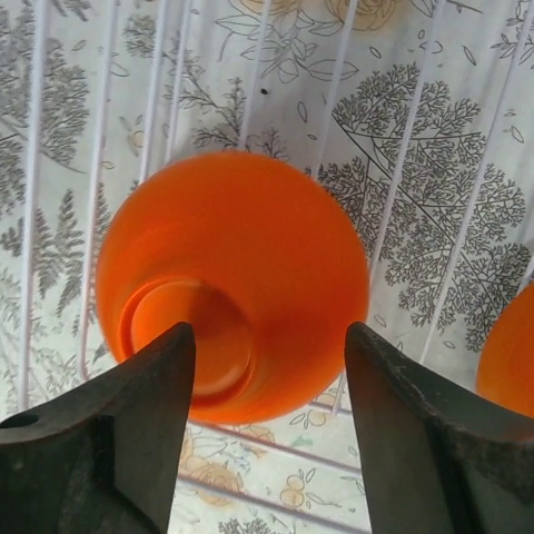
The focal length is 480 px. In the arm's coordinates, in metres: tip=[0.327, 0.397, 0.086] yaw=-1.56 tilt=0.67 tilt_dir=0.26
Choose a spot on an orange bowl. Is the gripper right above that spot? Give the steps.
Orange bowl: pixel (233, 255)
Where the gripper would land: (269, 331)
Offset right in the image ~ -0.012 m
Offset up in the image ~ 0.023 m
Image right, in the arm's axes = (cos(yaw), sin(yaw)) = (cos(-1.56), sin(-1.56)) = (0.011, -1.000)
Image up, in the arm's axes = (-sin(yaw), cos(yaw)) = (1.000, 0.011)
Move = offset right * image right + offset up * image up = -0.012 * (0.011, -1.000) + 0.023 * (1.000, 0.011) = (0.023, 0.012) m
New position = tip + move = (0.327, 0.397) + (0.023, 0.012) = (0.350, 0.409) m
Distance to move = sqrt(0.023**2 + 0.012**2) = 0.026 m
Lined up (within 0.02 m)? 0.026 >= 0.02, so no
